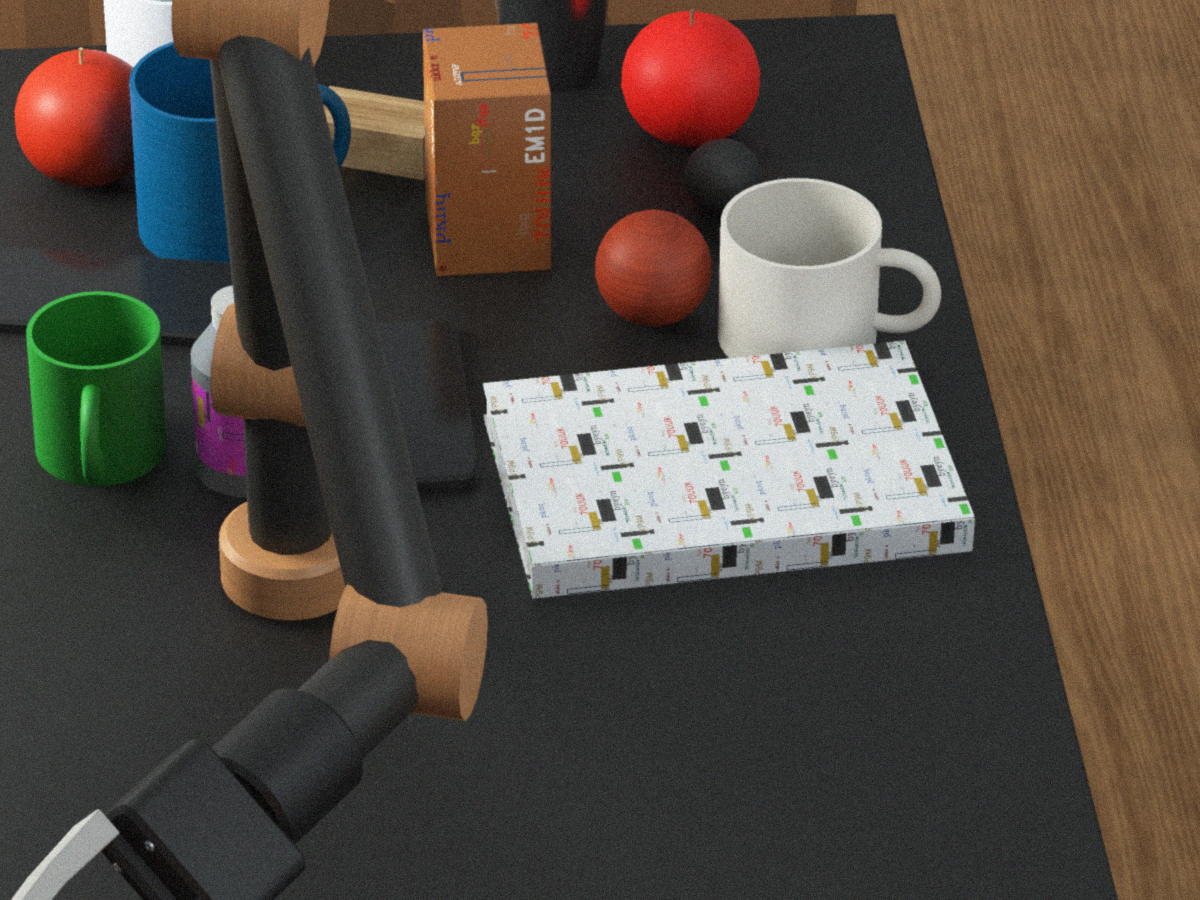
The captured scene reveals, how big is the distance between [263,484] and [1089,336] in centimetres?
142.3

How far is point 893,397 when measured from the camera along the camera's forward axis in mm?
2683

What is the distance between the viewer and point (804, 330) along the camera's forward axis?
8.894 feet

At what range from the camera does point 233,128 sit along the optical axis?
236.3 cm

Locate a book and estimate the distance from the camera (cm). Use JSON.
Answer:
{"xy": [724, 469], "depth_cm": 263.0}

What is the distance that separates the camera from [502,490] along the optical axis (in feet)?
8.697

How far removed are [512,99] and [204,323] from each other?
0.217 metres

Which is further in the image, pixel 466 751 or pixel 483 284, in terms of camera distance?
pixel 483 284

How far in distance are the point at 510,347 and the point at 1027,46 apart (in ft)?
4.919

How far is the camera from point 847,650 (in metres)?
2.543

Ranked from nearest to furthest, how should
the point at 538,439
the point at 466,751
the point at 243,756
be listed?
the point at 243,756, the point at 466,751, the point at 538,439

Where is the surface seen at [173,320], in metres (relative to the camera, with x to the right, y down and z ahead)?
(-0.244, -0.074, 2.762)

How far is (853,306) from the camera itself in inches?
106.86

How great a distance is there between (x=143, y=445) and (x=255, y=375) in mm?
193

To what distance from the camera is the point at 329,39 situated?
118.81 inches

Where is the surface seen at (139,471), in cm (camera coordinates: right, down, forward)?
(-25.3, 1.2, 265.6)

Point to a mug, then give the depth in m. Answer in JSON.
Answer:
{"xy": [808, 271], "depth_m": 2.687}

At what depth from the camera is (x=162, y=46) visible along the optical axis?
2818 millimetres

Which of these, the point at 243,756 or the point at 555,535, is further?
the point at 555,535
